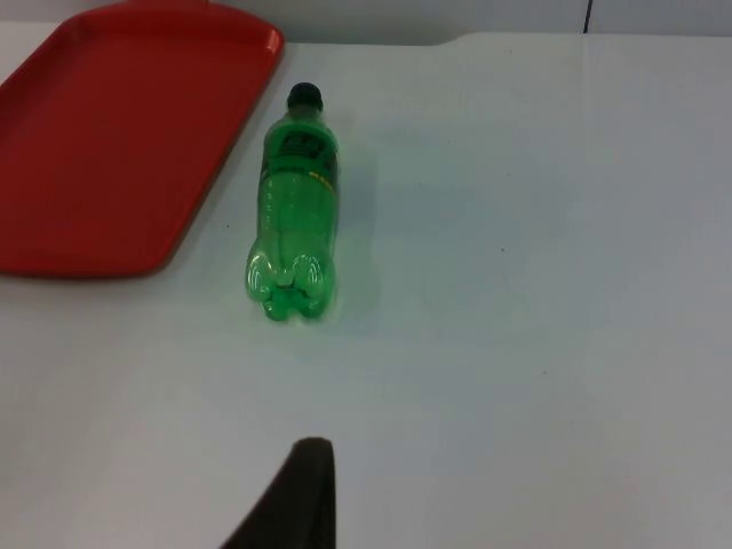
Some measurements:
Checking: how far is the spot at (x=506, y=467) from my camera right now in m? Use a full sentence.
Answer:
Measured from the camera, the spot at (x=506, y=467) is 0.414 m away.
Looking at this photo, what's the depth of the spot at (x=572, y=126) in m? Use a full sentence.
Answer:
The scene depth at the spot at (x=572, y=126) is 0.619 m.
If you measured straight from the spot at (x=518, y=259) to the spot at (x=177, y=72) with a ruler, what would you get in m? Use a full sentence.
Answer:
The distance from the spot at (x=518, y=259) to the spot at (x=177, y=72) is 0.410 m.
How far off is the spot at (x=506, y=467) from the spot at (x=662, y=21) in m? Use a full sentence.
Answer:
As the crow flies, the spot at (x=662, y=21) to the spot at (x=506, y=467) is 0.509 m.
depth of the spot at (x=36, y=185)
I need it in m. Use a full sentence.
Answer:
The distance between the lens and the spot at (x=36, y=185) is 0.608 m.
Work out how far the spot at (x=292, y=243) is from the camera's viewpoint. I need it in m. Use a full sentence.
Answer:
The spot at (x=292, y=243) sits 0.471 m from the camera.
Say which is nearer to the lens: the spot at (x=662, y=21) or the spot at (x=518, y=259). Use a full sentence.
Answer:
The nearer to the camera, of the spot at (x=662, y=21) and the spot at (x=518, y=259), is the spot at (x=518, y=259).
